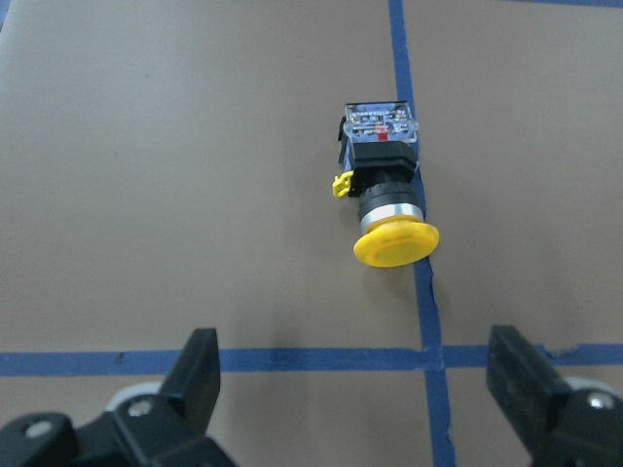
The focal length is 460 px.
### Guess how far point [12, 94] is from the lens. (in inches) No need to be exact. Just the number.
10

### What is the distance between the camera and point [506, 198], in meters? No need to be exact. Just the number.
0.24

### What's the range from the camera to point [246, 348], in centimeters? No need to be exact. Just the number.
20

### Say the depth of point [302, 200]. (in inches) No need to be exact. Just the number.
9

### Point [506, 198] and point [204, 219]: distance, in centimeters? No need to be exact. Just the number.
16

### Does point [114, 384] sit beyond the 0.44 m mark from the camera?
No

